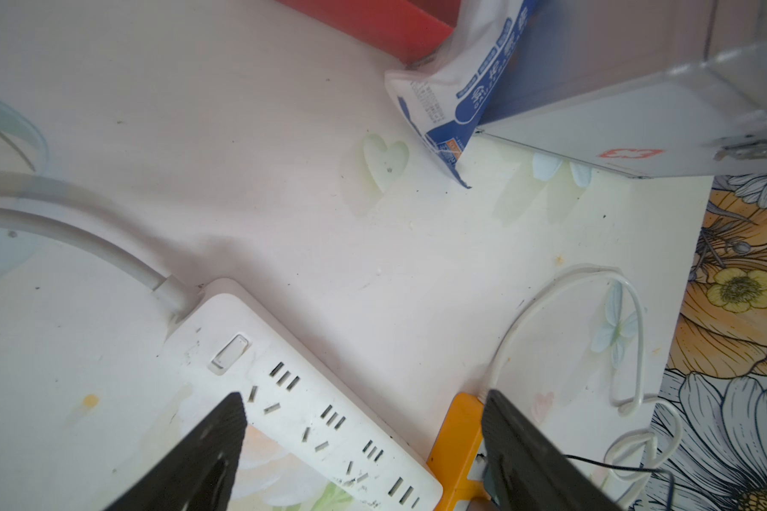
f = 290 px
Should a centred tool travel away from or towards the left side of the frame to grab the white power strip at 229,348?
Towards.
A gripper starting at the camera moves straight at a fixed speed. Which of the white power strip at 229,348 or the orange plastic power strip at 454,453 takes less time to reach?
The white power strip.
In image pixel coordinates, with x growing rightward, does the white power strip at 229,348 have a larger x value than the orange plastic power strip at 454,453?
No.
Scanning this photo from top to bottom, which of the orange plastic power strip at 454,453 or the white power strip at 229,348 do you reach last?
The orange plastic power strip.
